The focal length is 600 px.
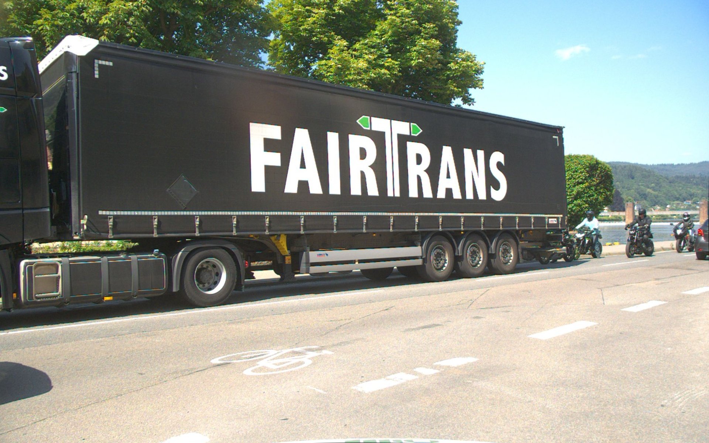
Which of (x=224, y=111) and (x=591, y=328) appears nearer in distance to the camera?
(x=591, y=328)

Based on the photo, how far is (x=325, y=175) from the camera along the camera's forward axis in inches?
459

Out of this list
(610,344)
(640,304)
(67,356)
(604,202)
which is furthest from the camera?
(604,202)

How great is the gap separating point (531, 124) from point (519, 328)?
9870 mm

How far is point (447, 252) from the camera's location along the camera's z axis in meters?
14.2

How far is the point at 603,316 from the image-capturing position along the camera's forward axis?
871cm

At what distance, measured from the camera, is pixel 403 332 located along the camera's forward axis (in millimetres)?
7656

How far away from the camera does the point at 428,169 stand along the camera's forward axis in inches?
543

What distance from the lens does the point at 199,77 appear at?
397 inches

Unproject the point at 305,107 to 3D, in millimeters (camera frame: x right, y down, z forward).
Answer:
(-1043, -2017, 11429)

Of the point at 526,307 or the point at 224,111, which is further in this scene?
the point at 224,111

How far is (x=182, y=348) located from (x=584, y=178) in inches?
994

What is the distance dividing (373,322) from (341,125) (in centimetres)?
481

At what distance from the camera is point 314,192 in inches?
458

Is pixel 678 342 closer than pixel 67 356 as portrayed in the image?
No

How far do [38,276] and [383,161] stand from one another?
6.87 meters

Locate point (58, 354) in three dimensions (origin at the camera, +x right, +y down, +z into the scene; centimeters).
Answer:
(-336, 145, 663)

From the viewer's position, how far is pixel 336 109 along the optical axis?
39.4 feet

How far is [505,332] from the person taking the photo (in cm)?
772

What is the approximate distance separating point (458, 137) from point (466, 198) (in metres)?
1.46

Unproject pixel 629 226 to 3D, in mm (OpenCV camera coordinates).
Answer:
(9938, 297, 22025)

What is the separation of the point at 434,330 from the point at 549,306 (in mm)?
2768

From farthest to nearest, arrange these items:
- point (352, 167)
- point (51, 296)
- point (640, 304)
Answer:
point (352, 167)
point (640, 304)
point (51, 296)
